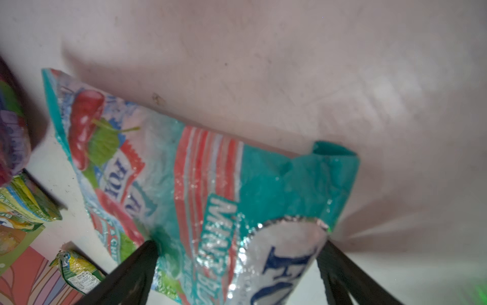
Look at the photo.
What left-right shift would put the TCP in line with the green packet at (82, 275)?
=> 27.4 cm left
my fingertips and the teal packet at (237, 209), less than 7 cm apart? Reply YES or NO.
=> YES
Compute the depth of the green packet at (82, 275) in camera coordinates.
=> 31.0 cm
